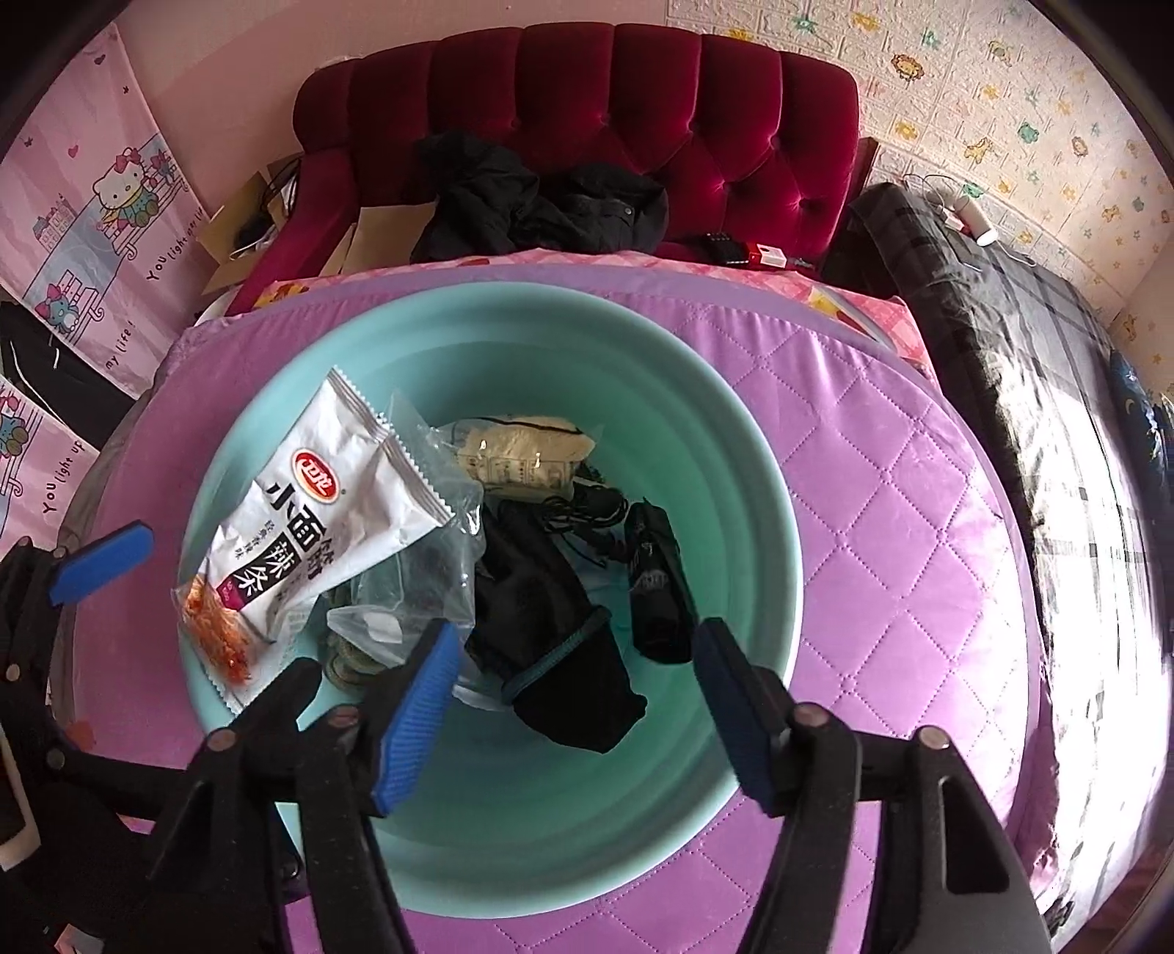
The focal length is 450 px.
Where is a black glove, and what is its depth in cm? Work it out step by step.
Position in the image: (540, 634)
Edge pixels: (487, 670), (588, 599)
Size in the image = sqrt((588 - 487)^2 + (670 - 599)^2) = 123 px
Physical size ≈ 5.3 cm
Depth = focal length * physical size / size in the image = 450 * 5.3 / 123 = 19.4 cm
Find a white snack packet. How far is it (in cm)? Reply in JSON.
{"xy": [340, 498], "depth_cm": 14.6}
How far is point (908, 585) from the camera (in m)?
0.22
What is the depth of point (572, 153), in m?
0.70
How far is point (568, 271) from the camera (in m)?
0.33
